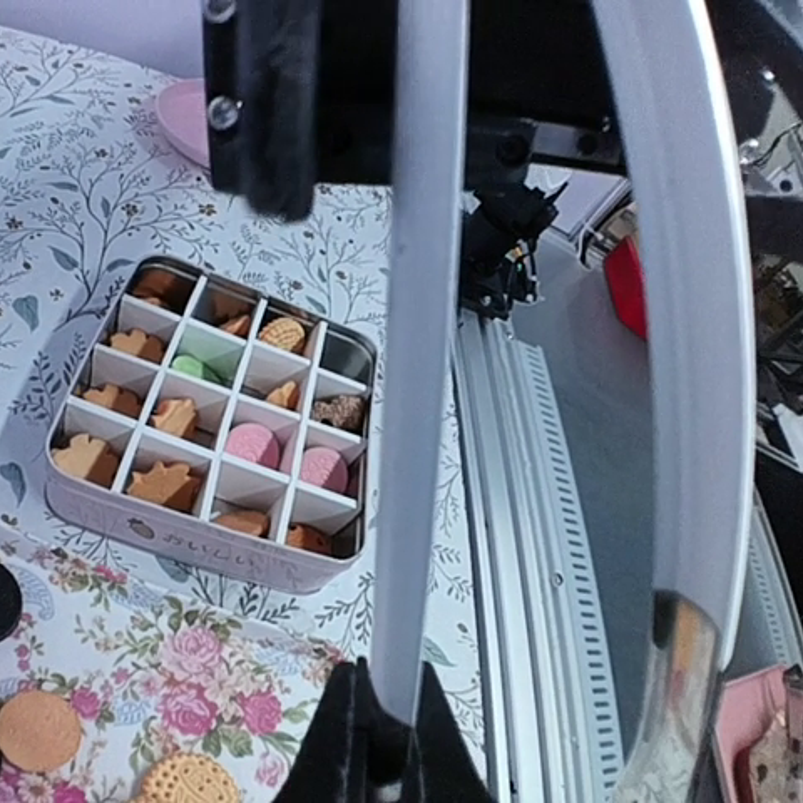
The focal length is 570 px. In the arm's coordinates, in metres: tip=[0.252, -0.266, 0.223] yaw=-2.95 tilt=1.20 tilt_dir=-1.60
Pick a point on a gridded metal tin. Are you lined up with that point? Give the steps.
Gridded metal tin: pixel (209, 544)
Spot straight below the gripper: (381, 682)
Gap right in the image ≈ -0.001 m
Gap up in the image ≈ 0.103 m
Image right, in the arm's axes = (cos(yaw), sin(yaw)) = (cos(-2.95), sin(-2.95)) = (-0.982, -0.190)
Image up, in the arm's axes = (-sin(yaw), cos(yaw)) = (0.190, -0.982)
Move = gap right × image right + gap up × image up = -0.001 × (-0.982, -0.190) + 0.103 × (0.190, -0.982) = (0.021, -0.101) m
Goal = tip + move = (0.252, -0.266) + (0.021, -0.101) = (0.273, -0.367) m
Distance to move = √(0.021² + (-0.101)²) = 0.103 m
Lined up (within 0.02 m)? 0.103 ≥ 0.02, so no
